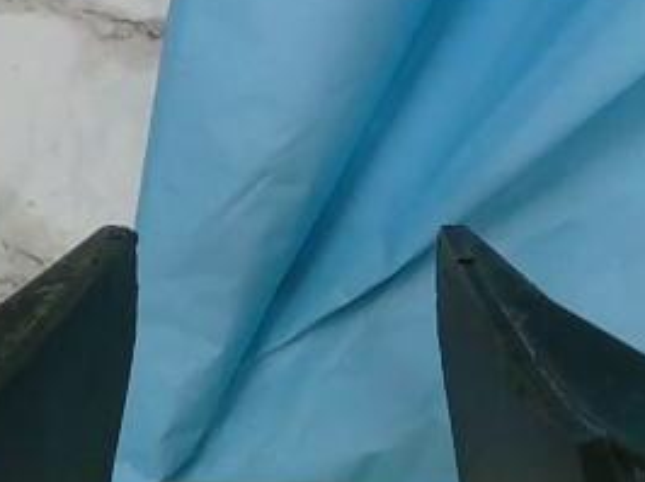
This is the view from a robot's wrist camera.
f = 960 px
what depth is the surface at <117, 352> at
About 5 inches.
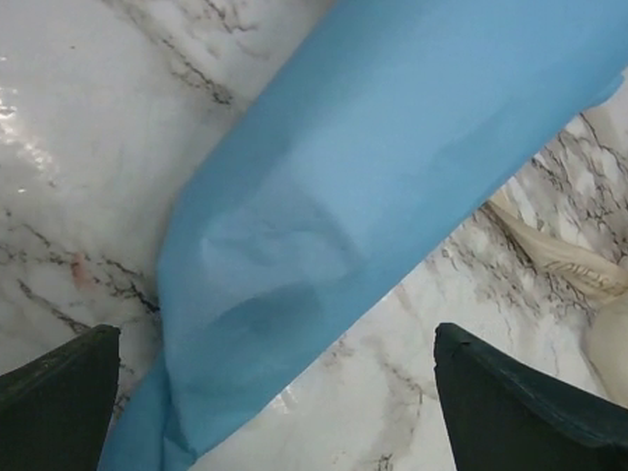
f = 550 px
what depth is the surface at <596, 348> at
About 12 inches.
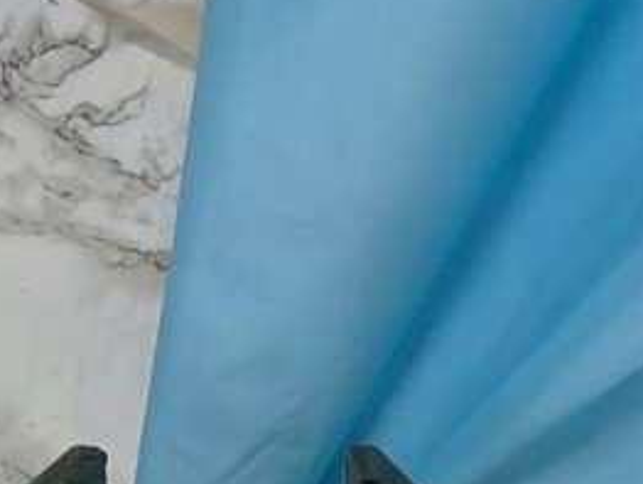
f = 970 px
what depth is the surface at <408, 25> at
About 9 inches.
